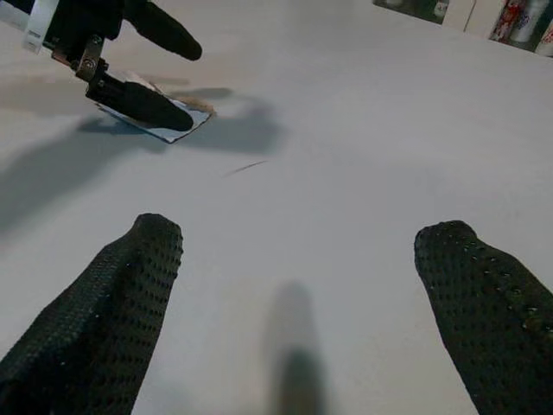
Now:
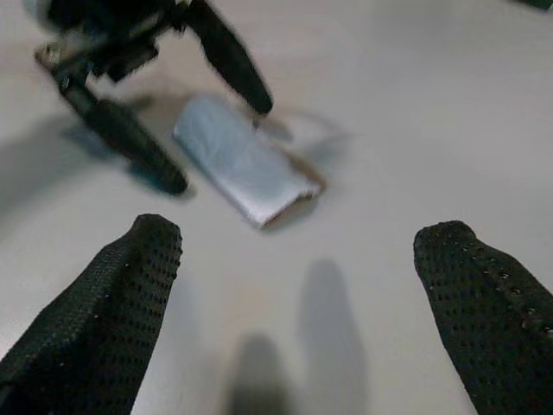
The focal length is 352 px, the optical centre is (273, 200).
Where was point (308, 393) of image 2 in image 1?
out of view
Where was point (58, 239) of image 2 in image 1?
out of view
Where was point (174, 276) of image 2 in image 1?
on the gripper
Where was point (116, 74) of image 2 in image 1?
moved
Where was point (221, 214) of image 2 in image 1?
hidden
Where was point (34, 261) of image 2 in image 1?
out of view
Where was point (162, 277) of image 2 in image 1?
on the gripper
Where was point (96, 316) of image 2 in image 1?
on the gripper
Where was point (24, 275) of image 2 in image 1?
out of view
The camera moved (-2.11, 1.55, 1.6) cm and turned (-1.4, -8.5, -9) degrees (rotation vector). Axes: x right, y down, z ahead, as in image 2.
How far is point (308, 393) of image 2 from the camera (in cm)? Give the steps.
Match in image 1: out of view, so can't triangulate
Estimated depth ~ 12.3 cm
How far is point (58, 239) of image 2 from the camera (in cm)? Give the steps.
Match in image 1: out of view, so can't triangulate
Estimated depth ~ 16.2 cm
